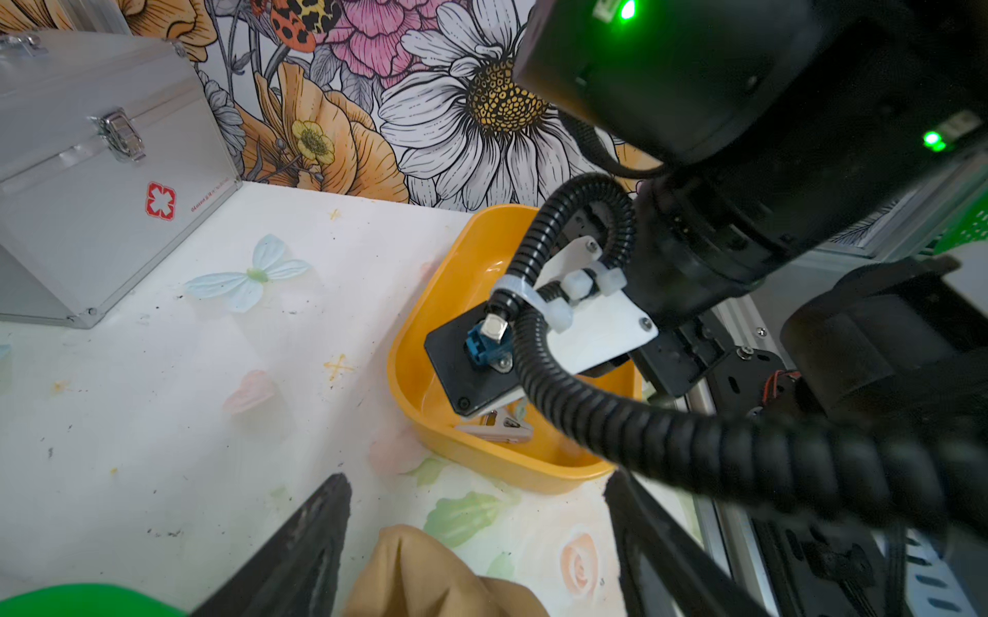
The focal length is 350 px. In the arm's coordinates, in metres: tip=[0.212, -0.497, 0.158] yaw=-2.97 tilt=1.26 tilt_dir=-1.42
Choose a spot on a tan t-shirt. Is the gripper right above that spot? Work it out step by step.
Tan t-shirt: pixel (427, 577)
Where the gripper would land: (468, 588)
Offset right in the image: about -0.015 m
Offset up in the image: about -0.013 m, after correcting for the viewing angle (in raw pixels, the point is above the landing spot)
Image right, in the arm's axes = (cos(yaw), sin(yaw)) = (cos(-2.97), sin(-2.97)) = (-0.985, -0.171)
Image up, in the arm's axes = (-sin(yaw), cos(yaw)) = (0.171, -0.985)
Move = offset right * image right + offset up * image up = -0.015 * (-0.985, -0.171) + (-0.013) * (0.171, -0.985) = (0.013, 0.015) m
Target = tip + move = (0.212, -0.497) + (0.013, 0.015) = (0.225, -0.482) m
Length of the move = sqrt(0.013^2 + 0.015^2) = 0.01985 m
Lined up (within 0.02 m)? 0.01985 < 0.02, so yes
